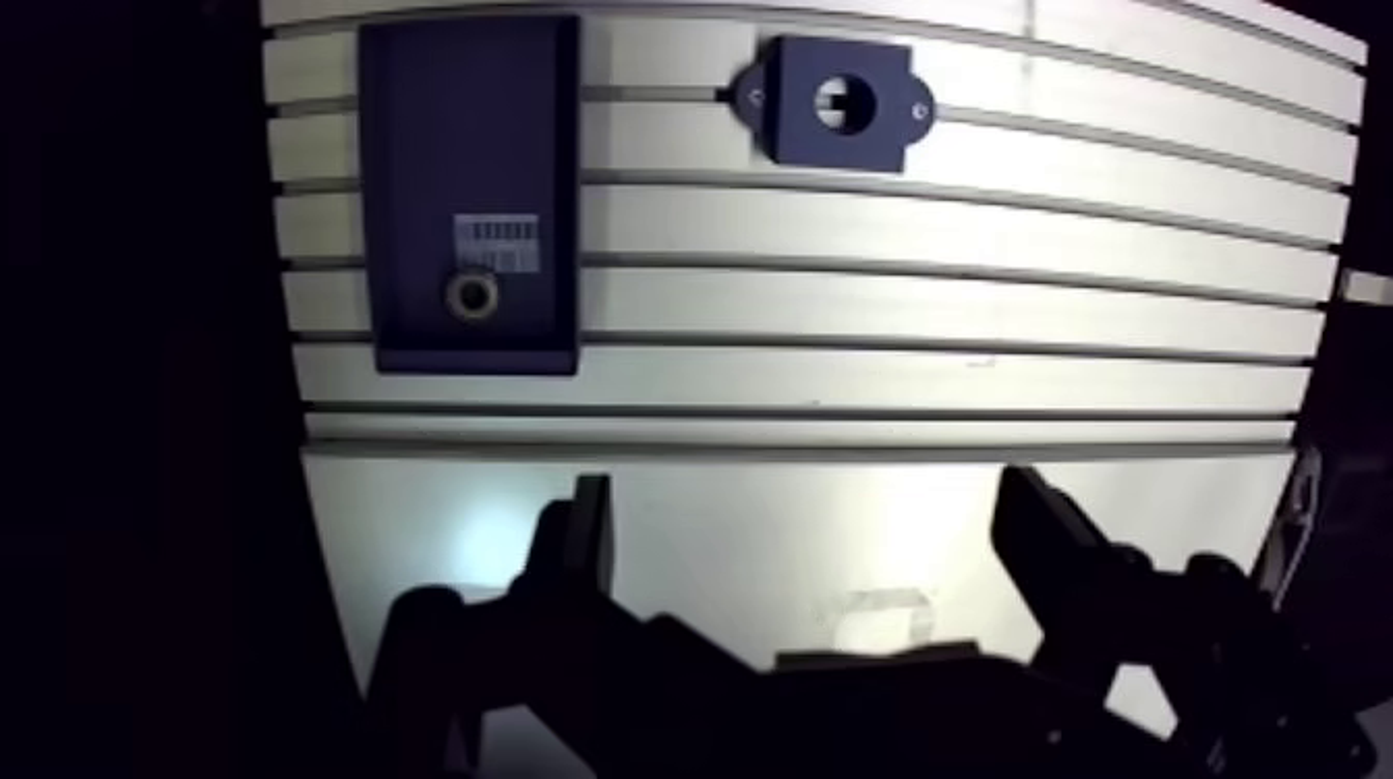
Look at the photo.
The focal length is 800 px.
I'm curious how wide the small white label near (500, 235) is. (Unit: cm)

3.5

Guess how far the small white label near (500, 235) is from the lens. (Unit: cm)

45.6

How far apart are the bearing near (475, 293) and the housing near (890, 108) in real space, point to point? (Unit: cm)

26.5

Find the depth of the blue tray near (467, 127). (Unit: cm)

42.9

